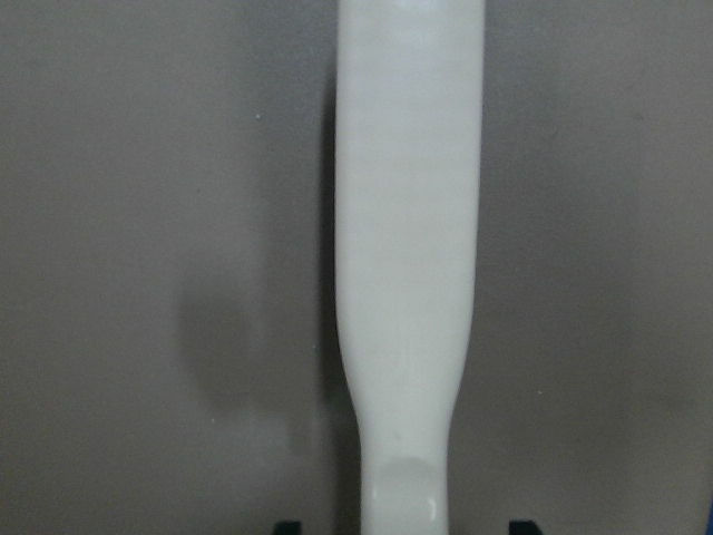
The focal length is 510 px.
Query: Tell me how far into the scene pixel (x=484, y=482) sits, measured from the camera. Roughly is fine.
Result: 198 mm
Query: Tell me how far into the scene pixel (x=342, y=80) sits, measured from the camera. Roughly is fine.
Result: 145 mm
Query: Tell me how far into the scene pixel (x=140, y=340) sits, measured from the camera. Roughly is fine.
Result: 193 mm
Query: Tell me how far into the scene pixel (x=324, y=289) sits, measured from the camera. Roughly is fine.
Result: 193 mm
